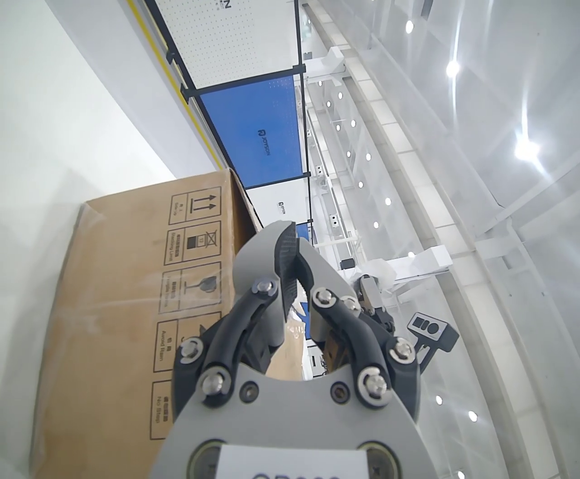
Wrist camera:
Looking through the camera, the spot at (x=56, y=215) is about 0.2 m away.
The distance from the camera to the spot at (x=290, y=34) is 1.7 m.
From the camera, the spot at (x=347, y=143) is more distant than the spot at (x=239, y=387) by 8.3 m.
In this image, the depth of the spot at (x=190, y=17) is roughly 1.5 m.
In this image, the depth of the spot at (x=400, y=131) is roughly 6.8 m.
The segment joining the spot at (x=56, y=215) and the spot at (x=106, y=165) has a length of 0.1 m.
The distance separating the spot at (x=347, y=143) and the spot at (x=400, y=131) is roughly 2.0 m.
